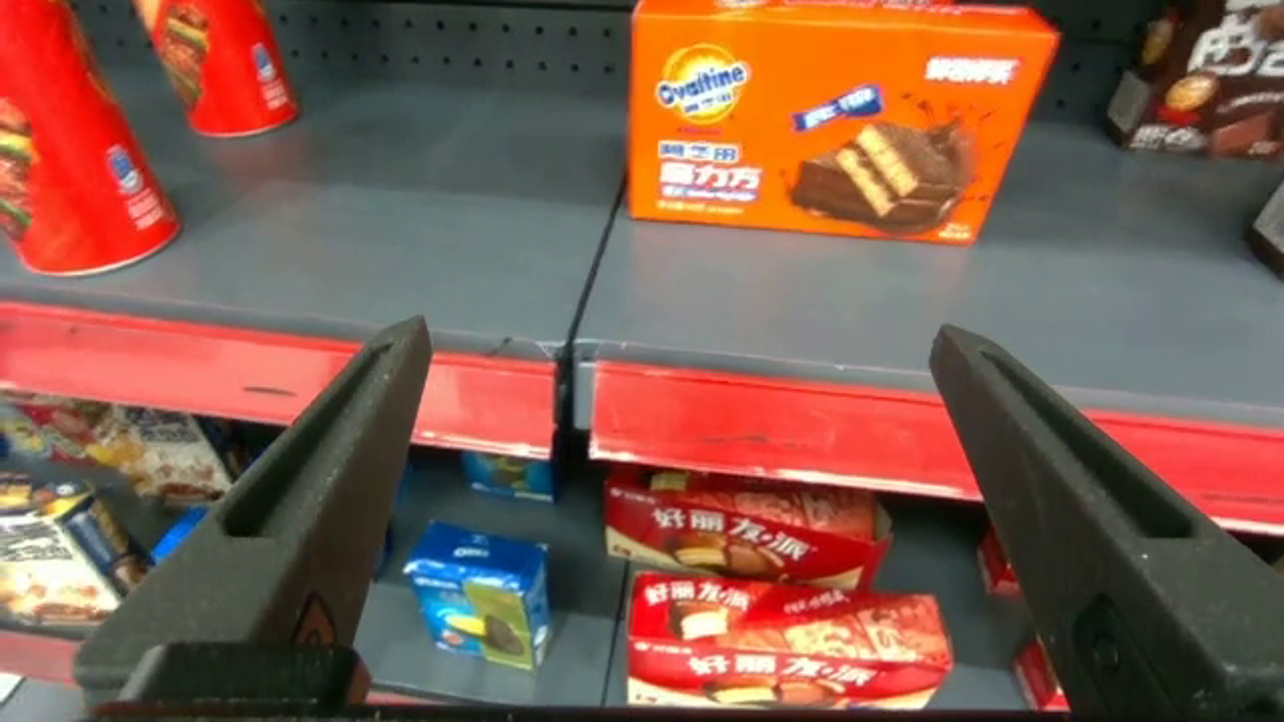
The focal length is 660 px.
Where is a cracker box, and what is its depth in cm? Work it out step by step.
Position in the image: (743, 642)
Edges: (629, 636), (952, 658)
Apparent span = √((952 - 629)² + (658 - 636)²) = 324 px
Actual span ≈ 22.3 cm
Distance from the camera = focal length × actual span / apparent span = 660 × 22.3 / 324 = 45.4 cm
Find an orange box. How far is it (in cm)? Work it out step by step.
Position in the image: (827, 113)
Edges: (630, 113), (1023, 126)
Apparent span = √((1023 - 630)² + (126 - 113)²) = 393 px
Actual span ≈ 16.6 cm
Distance from the camera = focal length × actual span / apparent span = 660 × 16.6 / 393 = 27.9 cm
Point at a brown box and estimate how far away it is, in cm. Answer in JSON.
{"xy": [1196, 101], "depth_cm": 37.7}
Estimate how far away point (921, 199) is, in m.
0.302
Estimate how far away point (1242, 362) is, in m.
0.255
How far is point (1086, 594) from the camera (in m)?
0.080
